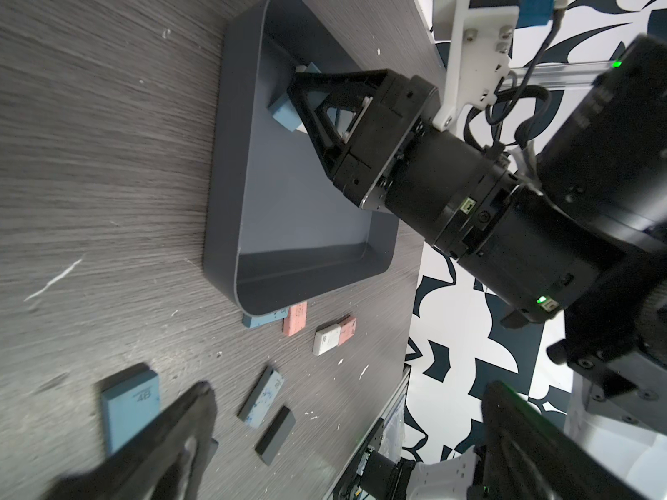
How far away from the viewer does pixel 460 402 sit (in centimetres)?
76.7

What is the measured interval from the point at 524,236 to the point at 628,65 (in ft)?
0.21

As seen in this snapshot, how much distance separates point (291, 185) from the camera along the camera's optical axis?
9.65 inches

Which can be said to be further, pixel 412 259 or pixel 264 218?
pixel 412 259

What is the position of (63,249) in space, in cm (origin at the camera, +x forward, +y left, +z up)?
(13.0, 12.1, 0.0)

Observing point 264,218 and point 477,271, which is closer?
point 477,271

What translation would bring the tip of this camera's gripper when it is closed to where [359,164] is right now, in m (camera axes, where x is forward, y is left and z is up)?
(0.045, -0.010, 0.089)

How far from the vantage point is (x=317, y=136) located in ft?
0.55

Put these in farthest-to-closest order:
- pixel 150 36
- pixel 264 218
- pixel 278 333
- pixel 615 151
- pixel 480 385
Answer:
pixel 480 385 → pixel 278 333 → pixel 264 218 → pixel 150 36 → pixel 615 151

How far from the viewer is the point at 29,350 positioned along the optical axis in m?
0.13

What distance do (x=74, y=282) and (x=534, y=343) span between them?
82.4cm

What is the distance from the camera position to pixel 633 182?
0.09 meters

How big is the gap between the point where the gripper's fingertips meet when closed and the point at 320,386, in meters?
0.30

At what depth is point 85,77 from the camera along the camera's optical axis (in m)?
0.12

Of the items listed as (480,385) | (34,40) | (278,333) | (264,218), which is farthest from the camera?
(480,385)

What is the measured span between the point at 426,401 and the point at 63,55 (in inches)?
36.88

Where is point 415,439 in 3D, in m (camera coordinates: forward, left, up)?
(0.852, -0.249, -0.536)

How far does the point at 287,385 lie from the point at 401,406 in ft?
2.07

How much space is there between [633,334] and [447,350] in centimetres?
72.8

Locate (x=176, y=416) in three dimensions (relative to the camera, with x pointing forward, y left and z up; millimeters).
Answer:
(79, 43, -43)

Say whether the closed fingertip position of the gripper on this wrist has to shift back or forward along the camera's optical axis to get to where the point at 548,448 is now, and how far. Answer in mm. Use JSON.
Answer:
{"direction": "back", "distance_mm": 31}

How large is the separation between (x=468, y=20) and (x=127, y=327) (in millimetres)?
244

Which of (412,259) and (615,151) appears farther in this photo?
(412,259)

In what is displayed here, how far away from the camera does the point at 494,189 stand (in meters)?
0.13

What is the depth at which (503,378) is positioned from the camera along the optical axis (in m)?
0.70

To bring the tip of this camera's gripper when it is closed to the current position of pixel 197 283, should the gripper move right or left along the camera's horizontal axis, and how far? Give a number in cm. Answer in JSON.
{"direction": "left", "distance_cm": 9.4}

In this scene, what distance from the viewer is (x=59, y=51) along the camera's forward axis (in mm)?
115
